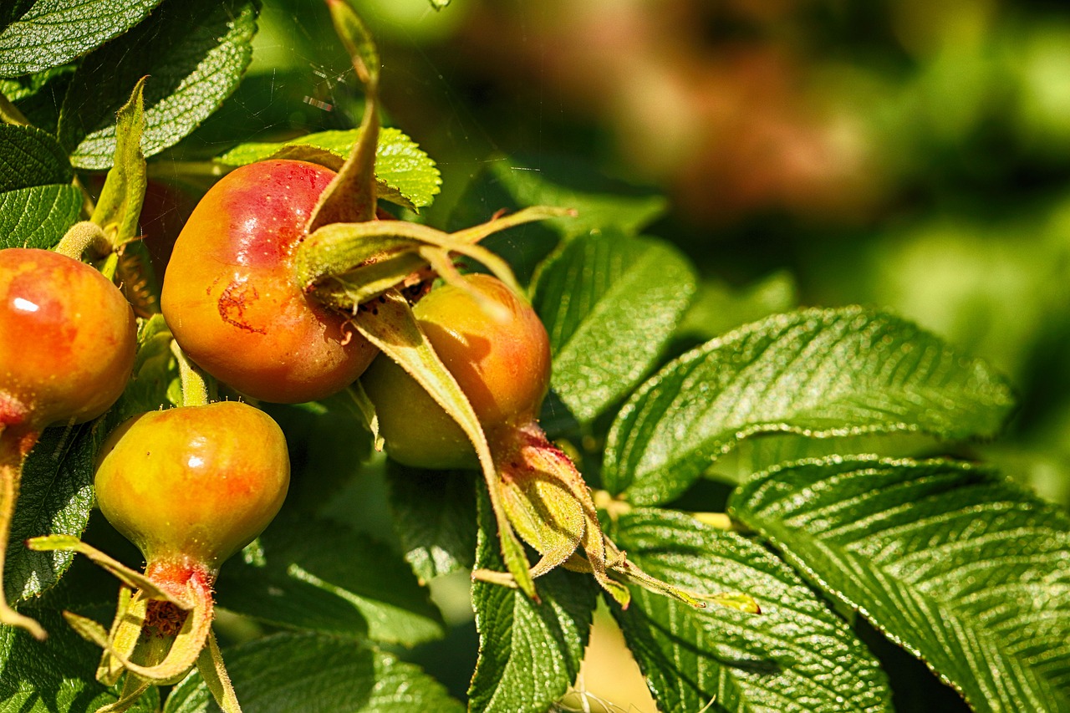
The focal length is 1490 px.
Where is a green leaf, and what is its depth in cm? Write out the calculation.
Location: (795, 394)
Endpoints: (612, 430), (981, 362)
Apparent span = sqrt((981 - 612)**2 + (430 - 362)**2) = 375 px
Physical span ~ 4.8 cm
Distance from the camera = focal length * physical span / apparent span = 1490 * 4.8 / 375 = 19.1 cm
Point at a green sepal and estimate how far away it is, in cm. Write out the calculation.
Location: (450, 397)
Endpoints: (381, 297), (533, 597)
Apparent span = sqrt((533 - 381)**2 + (597 - 297)**2) = 336 px
Physical span ~ 3.2 cm
Distance from the camera = focal length * physical span / apparent span = 1490 * 3.2 / 336 = 14.2 cm
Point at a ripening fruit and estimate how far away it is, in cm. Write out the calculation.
Location: (258, 289)
Endpoints: (230, 174), (286, 403)
Apparent span = sqrt((286 - 230)**2 + (403 - 174)**2) = 236 px
Physical span ~ 2.2 cm
Distance from the camera = focal length * physical span / apparent span = 1490 * 2.2 / 236 = 13.9 cm
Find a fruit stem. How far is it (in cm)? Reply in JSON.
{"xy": [191, 379], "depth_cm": 14.4}
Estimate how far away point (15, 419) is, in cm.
13.2
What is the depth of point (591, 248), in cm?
19.8
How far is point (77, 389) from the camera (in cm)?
13.3
